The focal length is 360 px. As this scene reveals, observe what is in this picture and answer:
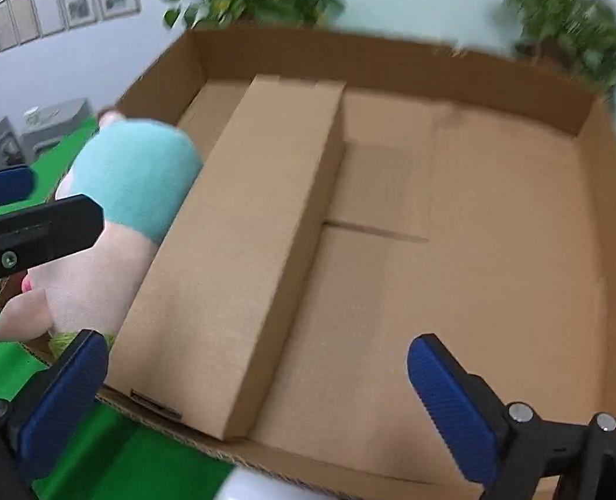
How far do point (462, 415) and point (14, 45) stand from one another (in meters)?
2.398

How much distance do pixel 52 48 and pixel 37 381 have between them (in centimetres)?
202.0

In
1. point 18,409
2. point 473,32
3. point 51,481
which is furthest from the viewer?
point 473,32

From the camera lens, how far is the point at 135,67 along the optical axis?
1302 millimetres

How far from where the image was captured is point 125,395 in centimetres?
15.4

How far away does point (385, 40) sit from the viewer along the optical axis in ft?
0.974

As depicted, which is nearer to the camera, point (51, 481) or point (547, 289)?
point (51, 481)

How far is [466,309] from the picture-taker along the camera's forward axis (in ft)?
0.736

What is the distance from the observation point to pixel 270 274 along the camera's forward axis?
182mm

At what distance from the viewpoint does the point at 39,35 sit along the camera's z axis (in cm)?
122.3

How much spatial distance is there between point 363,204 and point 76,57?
5.889ft

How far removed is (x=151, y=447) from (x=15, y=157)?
6.777ft

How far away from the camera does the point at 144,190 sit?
19.2 centimetres

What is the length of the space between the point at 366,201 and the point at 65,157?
1.561 ft

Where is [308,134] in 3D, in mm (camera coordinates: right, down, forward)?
(1, -77, 230)

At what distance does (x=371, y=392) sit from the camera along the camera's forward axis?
20.0 centimetres

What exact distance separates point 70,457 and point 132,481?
4.8cm

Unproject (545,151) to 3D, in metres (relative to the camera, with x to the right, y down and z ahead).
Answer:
(0.239, -0.089, 0.286)

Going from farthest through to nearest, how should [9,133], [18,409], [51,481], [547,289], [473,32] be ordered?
1. [9,133]
2. [473,32]
3. [547,289]
4. [51,481]
5. [18,409]

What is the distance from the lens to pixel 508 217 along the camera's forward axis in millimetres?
256

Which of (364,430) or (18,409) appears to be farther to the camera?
(364,430)

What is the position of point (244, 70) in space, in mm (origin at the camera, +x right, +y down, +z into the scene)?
(-66, -200, 357)
